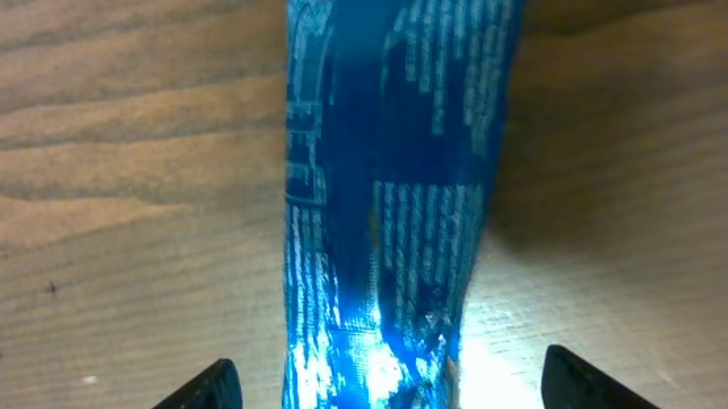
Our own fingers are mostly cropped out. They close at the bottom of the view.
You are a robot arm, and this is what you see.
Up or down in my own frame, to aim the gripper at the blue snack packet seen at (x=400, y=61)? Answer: Up.
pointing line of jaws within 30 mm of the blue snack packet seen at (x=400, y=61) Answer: No
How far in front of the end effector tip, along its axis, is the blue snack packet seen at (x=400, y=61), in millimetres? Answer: Approximately 19 mm.
